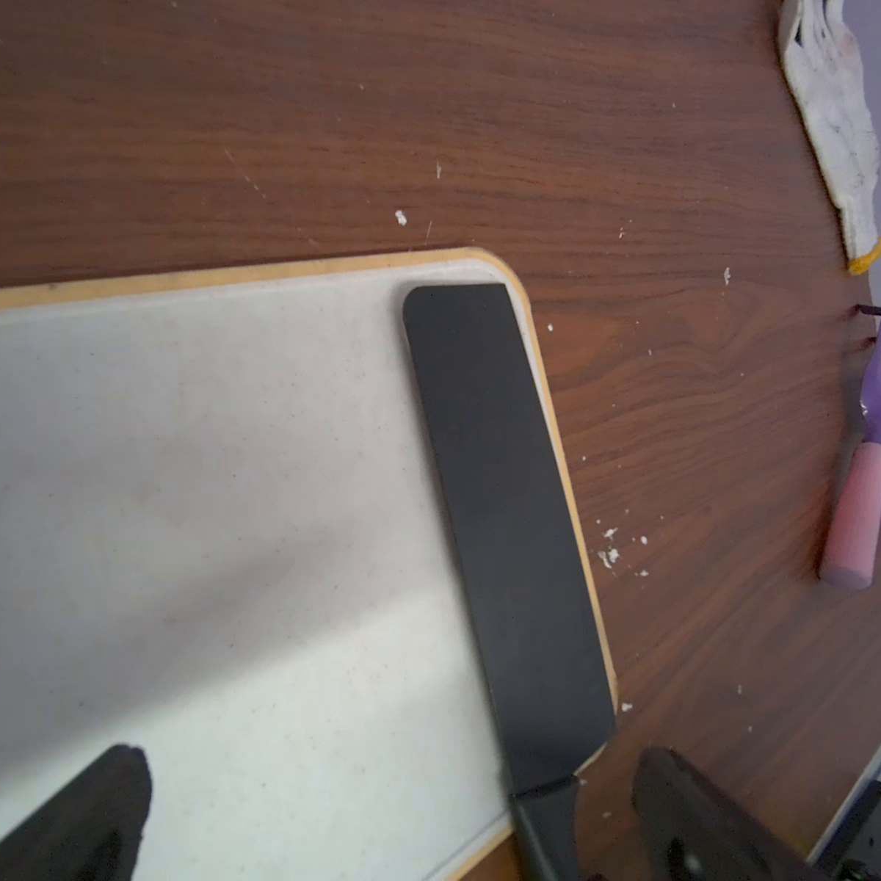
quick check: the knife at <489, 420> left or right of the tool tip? right
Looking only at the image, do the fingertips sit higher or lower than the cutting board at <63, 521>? lower
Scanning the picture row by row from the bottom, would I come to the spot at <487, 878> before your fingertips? yes
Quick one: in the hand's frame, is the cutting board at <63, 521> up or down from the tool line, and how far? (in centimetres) 2 up
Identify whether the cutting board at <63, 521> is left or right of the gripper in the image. left
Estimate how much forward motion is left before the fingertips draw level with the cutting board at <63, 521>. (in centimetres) 4
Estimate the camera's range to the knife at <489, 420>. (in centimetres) 19
